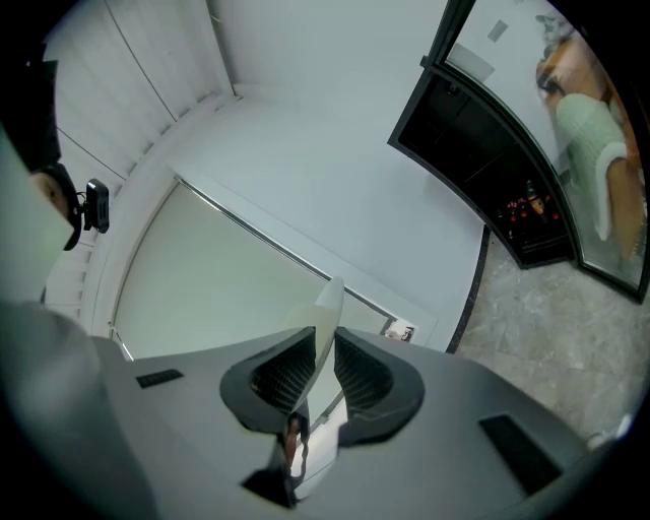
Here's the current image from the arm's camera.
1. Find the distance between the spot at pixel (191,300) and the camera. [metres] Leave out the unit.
0.759
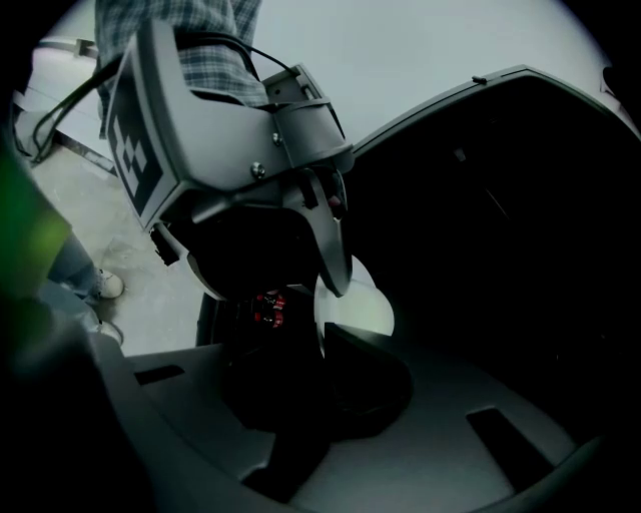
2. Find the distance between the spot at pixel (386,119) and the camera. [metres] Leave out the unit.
0.320
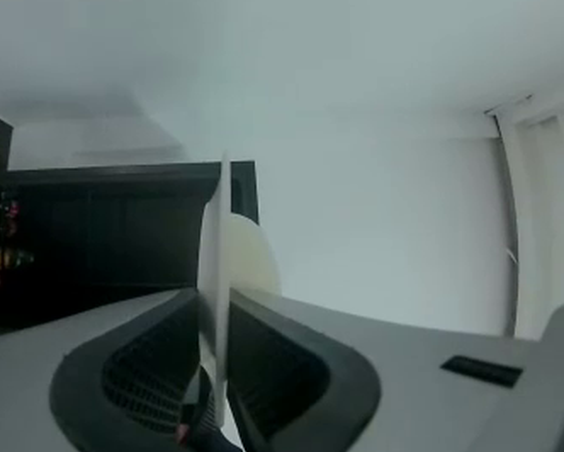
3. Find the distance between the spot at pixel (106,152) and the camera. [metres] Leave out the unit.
0.707
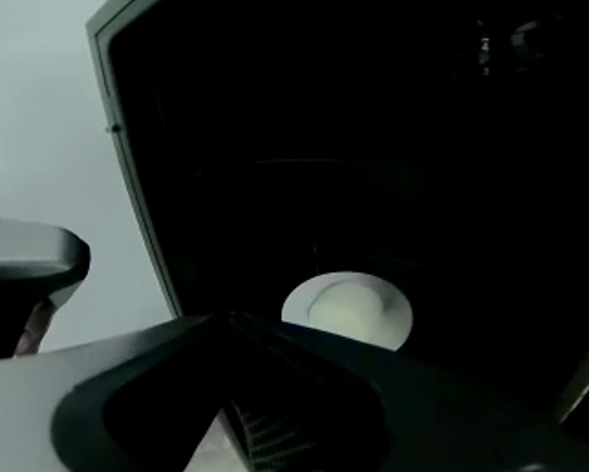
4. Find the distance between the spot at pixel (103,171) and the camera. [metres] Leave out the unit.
0.439
